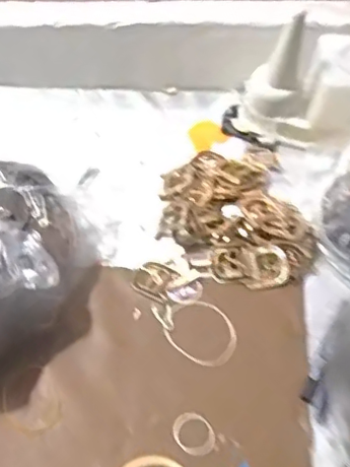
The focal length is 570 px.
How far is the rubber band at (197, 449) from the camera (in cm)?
59.6
